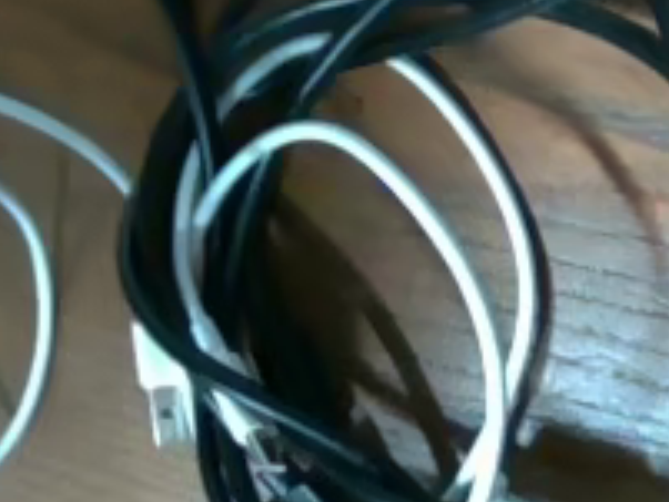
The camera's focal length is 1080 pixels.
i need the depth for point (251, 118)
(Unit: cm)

~20.5 centimetres

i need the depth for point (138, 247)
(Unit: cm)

~20.4 centimetres

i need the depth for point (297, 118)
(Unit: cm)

~19.5 centimetres

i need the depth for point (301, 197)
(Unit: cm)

~20.7 centimetres

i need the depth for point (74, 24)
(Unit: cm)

~23.0 centimetres

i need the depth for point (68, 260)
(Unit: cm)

~24.0 centimetres

